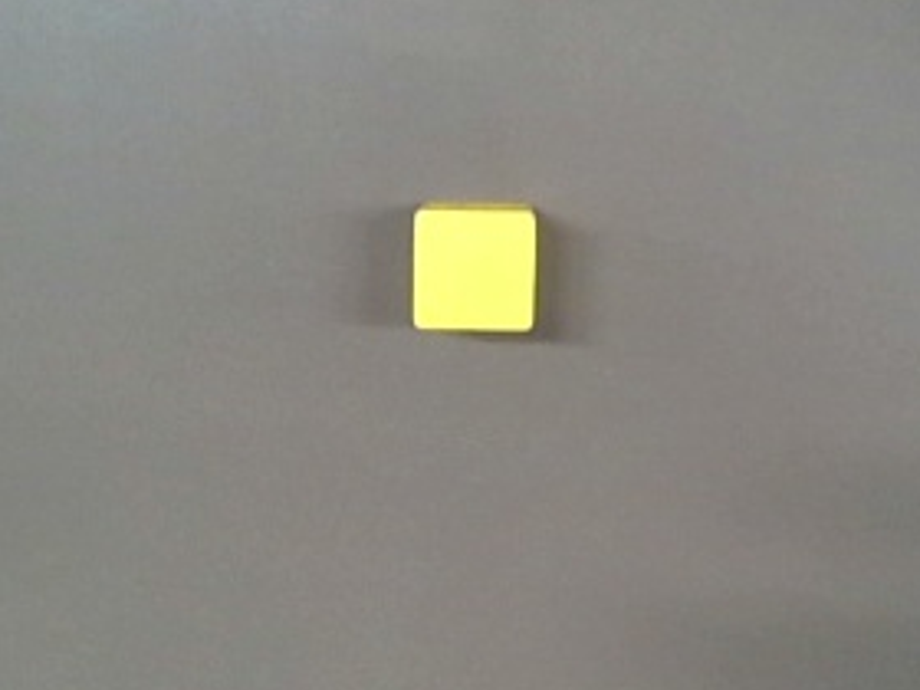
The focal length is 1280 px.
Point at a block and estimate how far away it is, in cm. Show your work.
Pixel: (478, 267)
Edge pixels: (409, 269), (540, 269)
Apparent size = 540 - 409 = 131 px
Actual size ≈ 5.4 cm
Depth = focal length × actual size / apparent size = 1280 × 5.4 / 131 = 52.8 cm
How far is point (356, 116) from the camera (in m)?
0.562
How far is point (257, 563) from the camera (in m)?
0.597
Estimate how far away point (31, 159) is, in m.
0.567
